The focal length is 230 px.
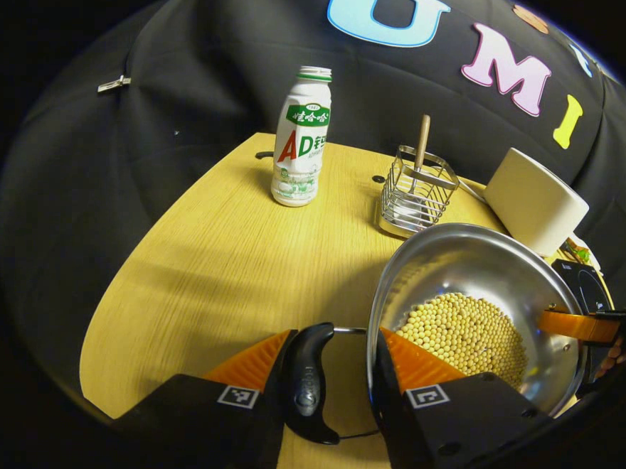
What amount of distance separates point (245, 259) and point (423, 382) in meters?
0.189

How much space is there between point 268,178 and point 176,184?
411 mm

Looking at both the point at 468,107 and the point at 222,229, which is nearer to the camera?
the point at 222,229

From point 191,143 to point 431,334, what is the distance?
70.7 centimetres

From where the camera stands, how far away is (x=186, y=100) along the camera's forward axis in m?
0.437

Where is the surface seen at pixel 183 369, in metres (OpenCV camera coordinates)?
(-0.101, 0.113, 0.121)

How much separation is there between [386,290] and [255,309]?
0.348ft

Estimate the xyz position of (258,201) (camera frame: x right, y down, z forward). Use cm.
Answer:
(-7.1, -4.8, 29.0)

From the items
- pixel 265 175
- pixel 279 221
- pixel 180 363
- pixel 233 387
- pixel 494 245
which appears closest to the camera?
pixel 233 387

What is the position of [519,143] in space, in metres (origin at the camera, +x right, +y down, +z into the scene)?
(0.691, -0.360, 0.477)

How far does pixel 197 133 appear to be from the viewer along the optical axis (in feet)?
1.711

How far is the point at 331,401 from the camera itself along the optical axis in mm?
123

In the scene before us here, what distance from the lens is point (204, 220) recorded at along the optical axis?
0.246m

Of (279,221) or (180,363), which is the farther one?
(279,221)

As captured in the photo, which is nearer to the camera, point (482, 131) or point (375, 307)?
point (375, 307)

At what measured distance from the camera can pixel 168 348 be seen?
131 millimetres

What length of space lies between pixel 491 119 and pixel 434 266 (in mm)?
662

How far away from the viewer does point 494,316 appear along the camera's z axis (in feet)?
0.612

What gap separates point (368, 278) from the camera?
0.732 ft

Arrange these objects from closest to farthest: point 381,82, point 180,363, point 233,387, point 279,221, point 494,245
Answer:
point 233,387, point 180,363, point 494,245, point 279,221, point 381,82

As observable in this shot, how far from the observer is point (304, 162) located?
24.6 centimetres

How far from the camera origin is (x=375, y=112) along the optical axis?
0.524 metres

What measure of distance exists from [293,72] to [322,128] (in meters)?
0.385
